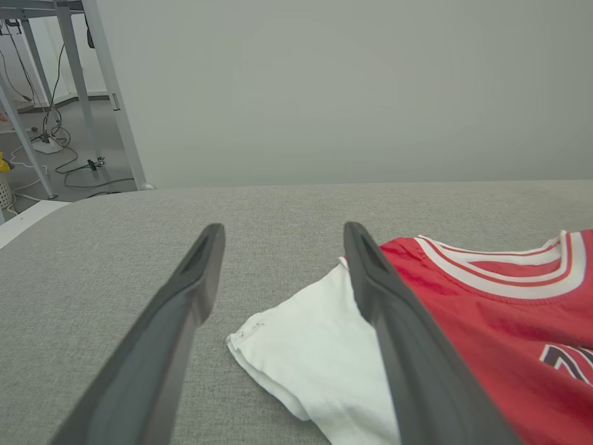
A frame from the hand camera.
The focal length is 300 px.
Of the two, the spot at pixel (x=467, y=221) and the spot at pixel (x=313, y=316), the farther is the spot at pixel (x=467, y=221).
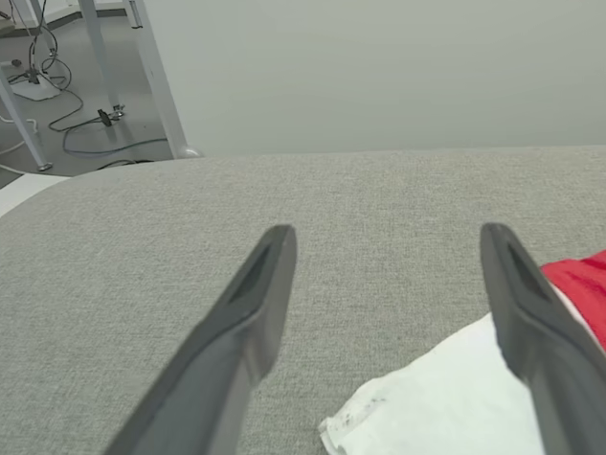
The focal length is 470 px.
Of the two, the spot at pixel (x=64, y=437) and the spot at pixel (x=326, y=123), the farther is the spot at pixel (x=326, y=123).
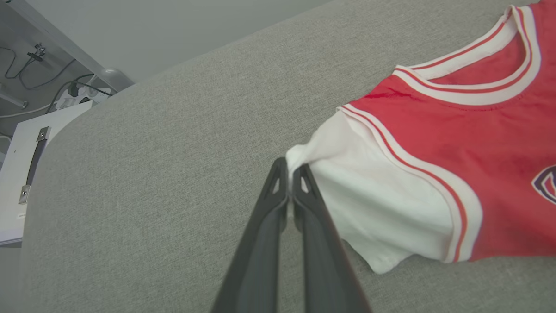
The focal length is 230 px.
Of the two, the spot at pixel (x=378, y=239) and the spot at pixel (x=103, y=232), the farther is the spot at pixel (x=103, y=232).
